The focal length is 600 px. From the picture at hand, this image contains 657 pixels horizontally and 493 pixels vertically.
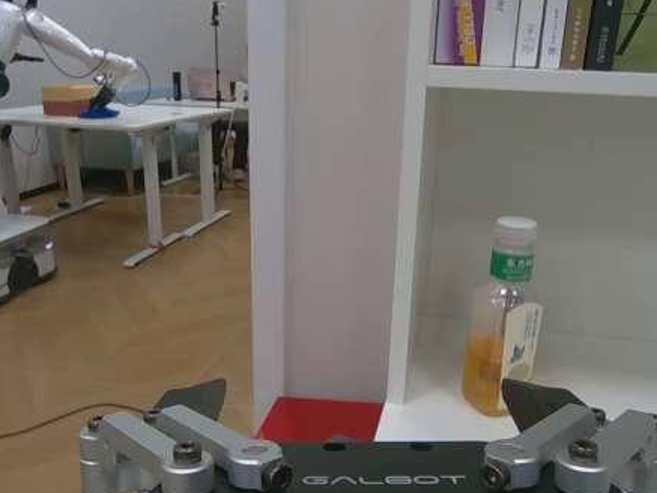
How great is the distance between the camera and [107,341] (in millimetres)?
2282

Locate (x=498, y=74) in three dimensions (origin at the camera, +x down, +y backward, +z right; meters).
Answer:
(-0.148, -0.506, 0.146)

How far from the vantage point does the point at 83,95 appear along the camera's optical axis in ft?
9.919

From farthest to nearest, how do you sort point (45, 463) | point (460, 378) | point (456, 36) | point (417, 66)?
point (45, 463), point (460, 378), point (456, 36), point (417, 66)

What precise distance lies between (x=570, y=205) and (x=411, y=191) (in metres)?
0.308

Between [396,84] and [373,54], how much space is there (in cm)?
4.8

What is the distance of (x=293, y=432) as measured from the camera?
86.6 cm

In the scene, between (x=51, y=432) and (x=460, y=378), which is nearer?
(x=460, y=378)

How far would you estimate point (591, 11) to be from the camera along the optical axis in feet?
1.701

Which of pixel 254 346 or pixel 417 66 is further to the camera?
pixel 254 346

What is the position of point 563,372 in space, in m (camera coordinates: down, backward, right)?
(0.151, -0.704, 0.282)

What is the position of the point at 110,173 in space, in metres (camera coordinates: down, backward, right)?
(-0.556, -4.516, -1.661)

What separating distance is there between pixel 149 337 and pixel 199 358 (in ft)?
0.901

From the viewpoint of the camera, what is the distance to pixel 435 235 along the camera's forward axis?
0.806 meters

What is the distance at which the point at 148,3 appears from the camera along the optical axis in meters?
4.600

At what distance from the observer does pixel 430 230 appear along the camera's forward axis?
2.584ft

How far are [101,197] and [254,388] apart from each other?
3.627m

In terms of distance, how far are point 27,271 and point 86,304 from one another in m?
0.344

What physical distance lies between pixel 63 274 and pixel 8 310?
0.407 metres

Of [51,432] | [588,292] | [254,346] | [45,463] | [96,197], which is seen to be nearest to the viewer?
[588,292]

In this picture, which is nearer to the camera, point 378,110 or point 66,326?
point 378,110

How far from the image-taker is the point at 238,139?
192.46 inches

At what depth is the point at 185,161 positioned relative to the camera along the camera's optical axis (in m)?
5.027
